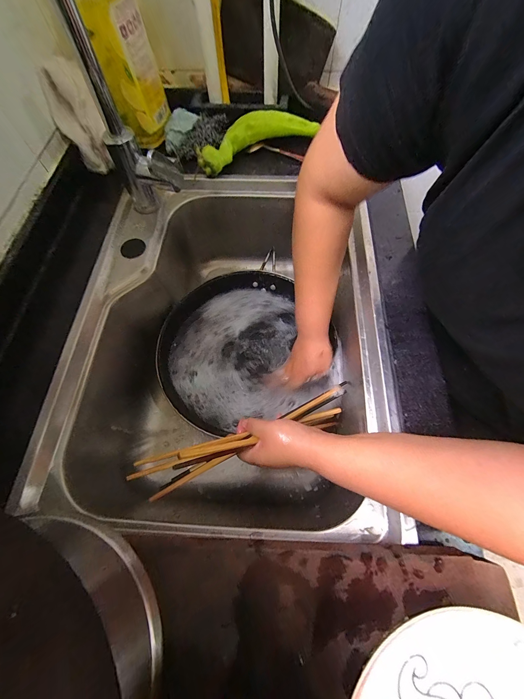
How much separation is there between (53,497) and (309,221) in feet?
1.463

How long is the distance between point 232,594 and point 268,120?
692mm

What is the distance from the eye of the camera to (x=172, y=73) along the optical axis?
529 millimetres

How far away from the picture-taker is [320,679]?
20.9cm

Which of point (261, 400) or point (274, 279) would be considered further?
point (274, 279)

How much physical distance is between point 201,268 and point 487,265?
0.513 m

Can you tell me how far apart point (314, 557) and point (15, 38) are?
789mm

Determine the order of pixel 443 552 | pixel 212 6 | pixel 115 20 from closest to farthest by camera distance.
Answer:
pixel 443 552 → pixel 115 20 → pixel 212 6

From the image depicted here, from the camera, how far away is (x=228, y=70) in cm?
50.8

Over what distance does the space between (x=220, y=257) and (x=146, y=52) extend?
33.6cm

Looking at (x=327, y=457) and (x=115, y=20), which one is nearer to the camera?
(x=327, y=457)

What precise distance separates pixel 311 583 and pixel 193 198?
57.5 cm

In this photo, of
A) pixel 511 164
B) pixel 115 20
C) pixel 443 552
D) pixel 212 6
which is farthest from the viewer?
pixel 212 6

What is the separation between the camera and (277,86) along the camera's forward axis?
501 mm

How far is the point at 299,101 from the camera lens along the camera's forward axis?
52.1cm

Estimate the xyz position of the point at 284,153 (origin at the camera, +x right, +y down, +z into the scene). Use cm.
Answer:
(4.3, -37.4, 51.3)

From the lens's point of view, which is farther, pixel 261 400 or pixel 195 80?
pixel 195 80

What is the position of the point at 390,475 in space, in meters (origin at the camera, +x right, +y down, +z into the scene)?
(0.116, 0.114, 0.243)

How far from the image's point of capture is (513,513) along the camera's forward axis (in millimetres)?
187

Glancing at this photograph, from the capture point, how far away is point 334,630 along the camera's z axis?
0.224 meters

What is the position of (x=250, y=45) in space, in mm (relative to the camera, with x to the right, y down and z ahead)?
(-21, -556, 491)

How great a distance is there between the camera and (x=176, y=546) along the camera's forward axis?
25.7 centimetres

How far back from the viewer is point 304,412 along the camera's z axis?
1.206 feet
